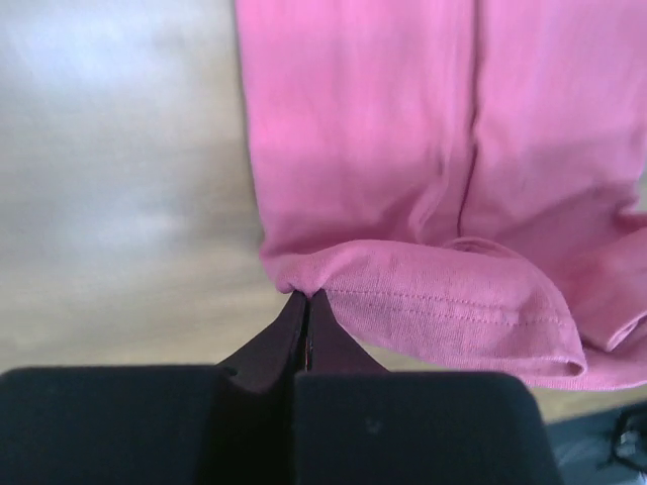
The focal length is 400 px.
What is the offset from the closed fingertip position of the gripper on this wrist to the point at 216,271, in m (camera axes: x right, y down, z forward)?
(-0.058, -0.003, 0.083)

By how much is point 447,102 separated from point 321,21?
0.080 m

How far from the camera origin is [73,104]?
0.181 m

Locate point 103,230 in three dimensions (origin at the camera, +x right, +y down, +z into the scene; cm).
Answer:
(-11.8, -0.9, 20.8)

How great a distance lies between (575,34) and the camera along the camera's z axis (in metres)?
0.221

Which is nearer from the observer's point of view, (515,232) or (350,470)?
(350,470)

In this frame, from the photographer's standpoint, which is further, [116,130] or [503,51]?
[503,51]

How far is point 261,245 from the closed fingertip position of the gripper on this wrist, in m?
0.090

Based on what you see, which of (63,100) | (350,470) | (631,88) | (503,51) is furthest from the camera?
(631,88)

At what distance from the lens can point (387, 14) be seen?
193 mm

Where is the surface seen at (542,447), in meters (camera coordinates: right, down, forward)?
(0.017, 0.015, 0.030)

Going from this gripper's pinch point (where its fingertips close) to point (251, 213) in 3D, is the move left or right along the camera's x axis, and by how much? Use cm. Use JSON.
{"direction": "left", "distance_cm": 3.6}

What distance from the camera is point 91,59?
175 mm

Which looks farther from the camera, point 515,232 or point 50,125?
point 515,232

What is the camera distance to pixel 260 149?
20.6 centimetres

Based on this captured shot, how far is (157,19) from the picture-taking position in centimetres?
17.5

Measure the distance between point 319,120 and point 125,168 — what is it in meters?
0.102

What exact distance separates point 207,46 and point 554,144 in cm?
21.0

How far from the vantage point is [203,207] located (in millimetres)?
215

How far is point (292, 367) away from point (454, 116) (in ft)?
0.630

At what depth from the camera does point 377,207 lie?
235 mm

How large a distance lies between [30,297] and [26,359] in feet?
0.144

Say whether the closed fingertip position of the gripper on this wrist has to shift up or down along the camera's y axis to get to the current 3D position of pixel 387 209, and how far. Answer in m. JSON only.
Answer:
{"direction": "up", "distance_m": 0.039}

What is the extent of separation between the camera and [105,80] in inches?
7.08

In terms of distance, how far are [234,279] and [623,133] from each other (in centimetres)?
26.5

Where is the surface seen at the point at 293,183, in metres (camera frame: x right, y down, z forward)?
(-0.018, -0.036, 0.218)

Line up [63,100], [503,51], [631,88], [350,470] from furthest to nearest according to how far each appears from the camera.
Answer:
[631,88] → [503,51] → [63,100] → [350,470]
